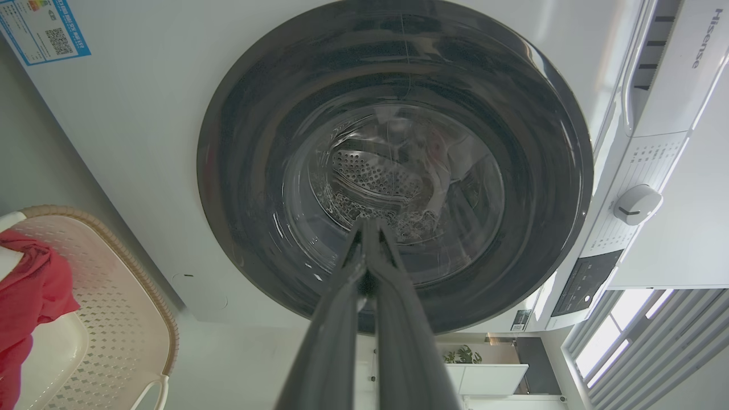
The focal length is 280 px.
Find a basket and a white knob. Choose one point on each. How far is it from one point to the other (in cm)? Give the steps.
Basket: at (114, 296), depth ≈ 36.1 cm
White knob: at (637, 204), depth ≈ 34.1 cm
Difference in the image plane ≈ 69.8 cm
Depth difference = 36.1 - 34.1 = 2.0 cm
Distance = √(difference in the image plane² + depth difference²) = √(69.8² + 2.0²) = 69.8 cm
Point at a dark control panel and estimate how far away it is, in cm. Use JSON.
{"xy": [586, 282], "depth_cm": 43.1}
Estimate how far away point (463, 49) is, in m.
0.234
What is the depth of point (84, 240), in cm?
31.3
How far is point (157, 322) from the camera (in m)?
0.388
